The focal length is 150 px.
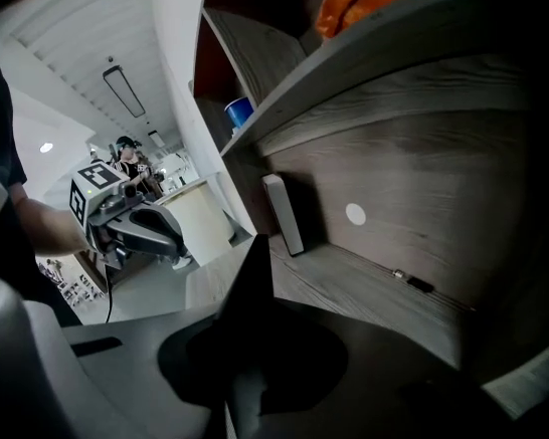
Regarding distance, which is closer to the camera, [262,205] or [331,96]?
[331,96]

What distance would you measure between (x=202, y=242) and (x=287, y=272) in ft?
2.79

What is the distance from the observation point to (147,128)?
256.0 centimetres

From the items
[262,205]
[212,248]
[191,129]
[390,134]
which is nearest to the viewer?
[390,134]

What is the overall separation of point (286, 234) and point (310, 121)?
267mm

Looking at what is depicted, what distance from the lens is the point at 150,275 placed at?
181.9cm

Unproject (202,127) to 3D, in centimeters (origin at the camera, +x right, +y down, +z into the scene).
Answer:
(-55.3, -74.0, 102.2)

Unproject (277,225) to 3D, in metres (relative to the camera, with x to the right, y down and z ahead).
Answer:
(0.010, 0.023, 0.586)

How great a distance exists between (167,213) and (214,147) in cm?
99.6

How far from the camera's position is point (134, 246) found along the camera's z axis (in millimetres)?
154

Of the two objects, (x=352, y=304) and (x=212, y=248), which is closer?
(x=352, y=304)

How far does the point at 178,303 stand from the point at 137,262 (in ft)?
5.89

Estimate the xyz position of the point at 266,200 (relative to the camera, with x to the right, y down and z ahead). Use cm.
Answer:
(-2.7, -6.9, 54.6)

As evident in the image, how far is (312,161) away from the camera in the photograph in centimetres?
33.4

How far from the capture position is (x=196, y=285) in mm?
455

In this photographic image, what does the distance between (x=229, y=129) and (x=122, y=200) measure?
38.6cm

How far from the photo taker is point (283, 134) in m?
0.34

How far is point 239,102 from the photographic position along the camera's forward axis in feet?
0.93

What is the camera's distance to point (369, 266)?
1.010 ft

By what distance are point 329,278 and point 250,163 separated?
41.9 cm

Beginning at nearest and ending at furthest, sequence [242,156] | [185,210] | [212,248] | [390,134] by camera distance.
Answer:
[390,134], [242,156], [185,210], [212,248]

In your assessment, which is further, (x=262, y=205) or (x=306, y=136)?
(x=262, y=205)

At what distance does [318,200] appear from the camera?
0.39m
